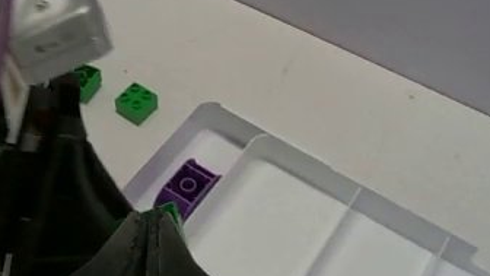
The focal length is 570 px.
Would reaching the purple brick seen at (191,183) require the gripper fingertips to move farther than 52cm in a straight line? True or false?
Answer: False.
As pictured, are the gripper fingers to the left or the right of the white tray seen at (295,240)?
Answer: left
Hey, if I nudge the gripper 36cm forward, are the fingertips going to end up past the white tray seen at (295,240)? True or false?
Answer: True.
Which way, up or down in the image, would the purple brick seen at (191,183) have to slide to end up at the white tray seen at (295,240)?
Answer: down
